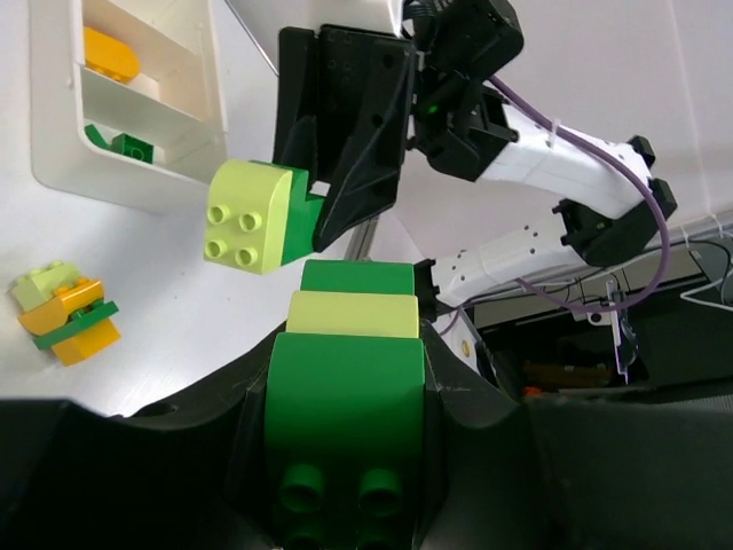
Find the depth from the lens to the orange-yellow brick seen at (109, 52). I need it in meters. 0.421
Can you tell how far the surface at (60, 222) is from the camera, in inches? 14.7
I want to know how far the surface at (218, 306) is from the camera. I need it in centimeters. 49.2
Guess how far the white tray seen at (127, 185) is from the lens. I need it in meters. 0.383
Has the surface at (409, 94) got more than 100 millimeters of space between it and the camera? Yes.
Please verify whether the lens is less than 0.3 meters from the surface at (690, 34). No.
